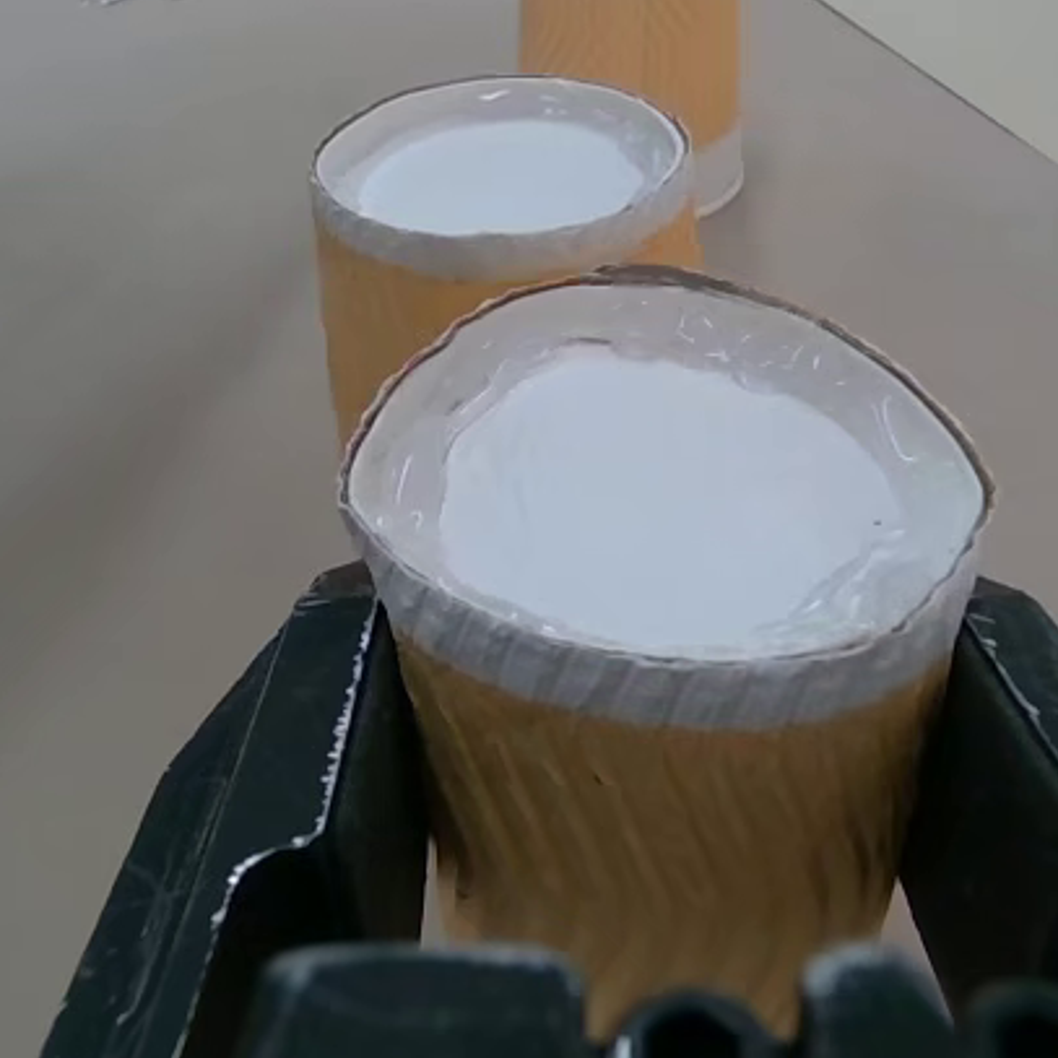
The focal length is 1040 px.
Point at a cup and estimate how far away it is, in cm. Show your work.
Position in the image: (466, 191)
Edges: (321, 292), (670, 117)
Span in the image = sqrt((670 - 321)^2 + (292 - 117)^2) = 390 px
True span: about 5.6 cm
Depth = focal length * true span / span in the image = 1040 * 5.6 / 390 = 14.9 cm
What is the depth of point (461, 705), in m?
0.071
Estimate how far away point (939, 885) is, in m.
0.075
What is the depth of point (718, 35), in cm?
26.3
